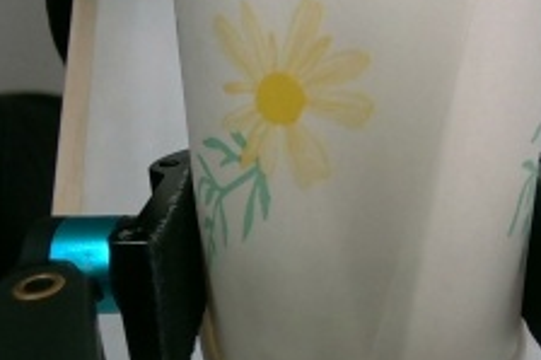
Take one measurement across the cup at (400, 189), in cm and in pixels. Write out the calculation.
True span ~ 5.5 cm
Edge pixels: (196, 189), (532, 189)
Apparent span = 532 - 196 = 336 px
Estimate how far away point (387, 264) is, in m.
0.077
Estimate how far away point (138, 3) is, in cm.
23.9
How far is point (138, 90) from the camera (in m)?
0.216
